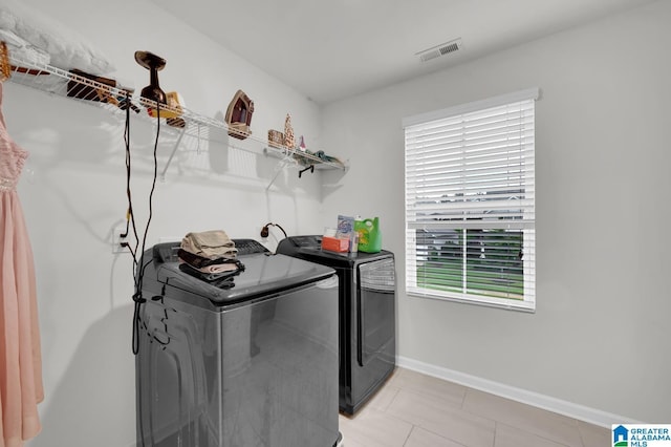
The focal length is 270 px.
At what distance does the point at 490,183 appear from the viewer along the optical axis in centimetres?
209

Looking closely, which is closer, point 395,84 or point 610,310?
point 610,310

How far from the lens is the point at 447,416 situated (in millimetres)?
1827

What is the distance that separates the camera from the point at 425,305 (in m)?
2.36

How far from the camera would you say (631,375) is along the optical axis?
5.45ft

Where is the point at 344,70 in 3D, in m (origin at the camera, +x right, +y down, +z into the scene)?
(0.08, -1.30, 2.32)

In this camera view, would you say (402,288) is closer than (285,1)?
No

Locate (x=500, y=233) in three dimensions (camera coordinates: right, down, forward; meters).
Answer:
(1.25, 0.08, 2.06)

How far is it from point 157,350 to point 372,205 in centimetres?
198

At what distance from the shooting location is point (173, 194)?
168 centimetres

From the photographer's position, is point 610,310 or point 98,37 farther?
point 610,310

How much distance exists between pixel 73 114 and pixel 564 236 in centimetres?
292

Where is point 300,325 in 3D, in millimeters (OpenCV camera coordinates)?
(-168, 488, 1299)

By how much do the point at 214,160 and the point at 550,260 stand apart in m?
2.45

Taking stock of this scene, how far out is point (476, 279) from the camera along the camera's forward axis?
2.15 meters

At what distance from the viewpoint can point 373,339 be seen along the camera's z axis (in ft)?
6.68

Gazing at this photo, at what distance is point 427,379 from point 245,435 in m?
1.71

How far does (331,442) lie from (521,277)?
166 centimetres

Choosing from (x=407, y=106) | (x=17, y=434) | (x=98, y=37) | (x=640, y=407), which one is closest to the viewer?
(x=17, y=434)

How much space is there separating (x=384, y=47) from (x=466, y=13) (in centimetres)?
55

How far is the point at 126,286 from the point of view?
57.9 inches

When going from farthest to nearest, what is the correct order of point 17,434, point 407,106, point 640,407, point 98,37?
point 407,106
point 640,407
point 98,37
point 17,434

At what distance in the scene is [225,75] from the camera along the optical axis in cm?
200
